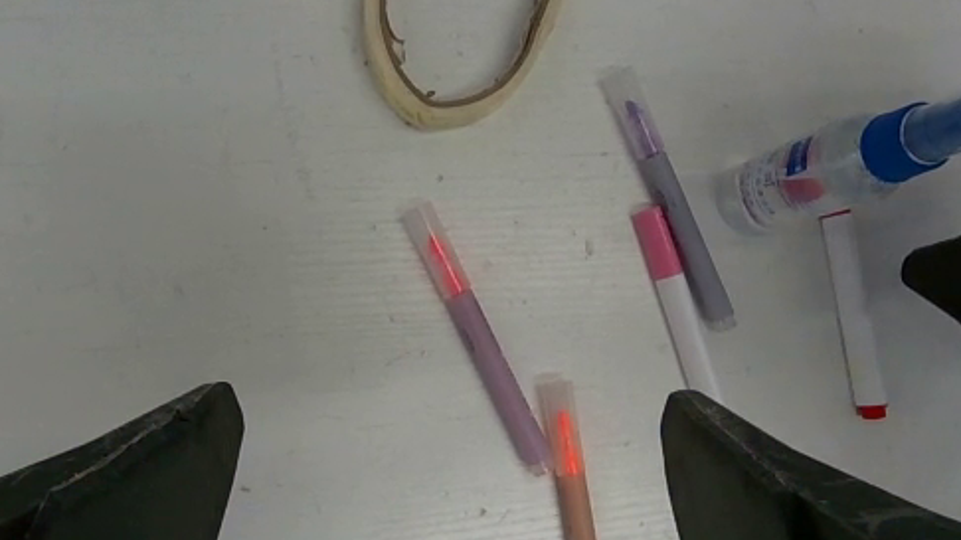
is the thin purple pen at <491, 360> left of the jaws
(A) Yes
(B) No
(B) No
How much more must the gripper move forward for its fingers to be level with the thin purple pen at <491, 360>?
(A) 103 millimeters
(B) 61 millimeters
(A) 103 millimeters
